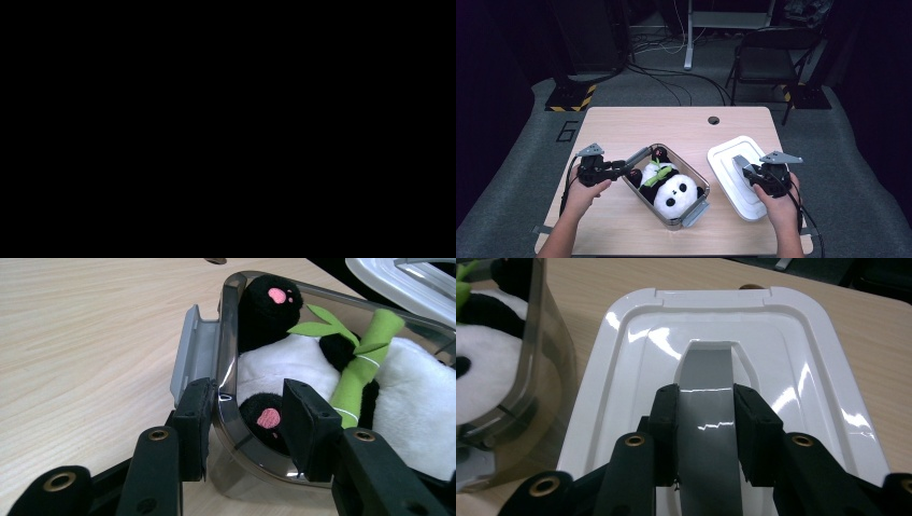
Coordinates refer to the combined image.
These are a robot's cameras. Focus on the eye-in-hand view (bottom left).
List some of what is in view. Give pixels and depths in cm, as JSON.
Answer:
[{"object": "hinged grey clip", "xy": [192, 352], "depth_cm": 15.4}]

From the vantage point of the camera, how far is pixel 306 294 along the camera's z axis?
19.9 centimetres

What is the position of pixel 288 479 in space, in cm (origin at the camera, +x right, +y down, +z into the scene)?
(2.3, 3.5, 8.8)

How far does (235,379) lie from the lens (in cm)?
10.9

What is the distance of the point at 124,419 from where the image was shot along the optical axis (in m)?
0.224

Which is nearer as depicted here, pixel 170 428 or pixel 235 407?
pixel 170 428

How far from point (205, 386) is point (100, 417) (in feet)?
0.553

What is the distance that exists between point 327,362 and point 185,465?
139mm

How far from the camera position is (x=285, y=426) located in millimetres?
98

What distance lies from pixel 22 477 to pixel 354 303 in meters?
0.307

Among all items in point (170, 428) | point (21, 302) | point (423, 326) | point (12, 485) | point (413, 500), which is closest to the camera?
point (413, 500)

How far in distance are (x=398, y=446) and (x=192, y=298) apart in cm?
32.3

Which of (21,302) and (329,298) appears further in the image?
(21,302)

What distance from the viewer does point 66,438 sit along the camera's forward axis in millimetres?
201

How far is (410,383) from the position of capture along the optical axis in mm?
173

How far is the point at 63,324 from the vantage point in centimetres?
27.3

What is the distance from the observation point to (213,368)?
4.99 inches

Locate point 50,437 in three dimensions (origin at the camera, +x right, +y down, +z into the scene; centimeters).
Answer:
(-15.2, 4.3, 19.9)
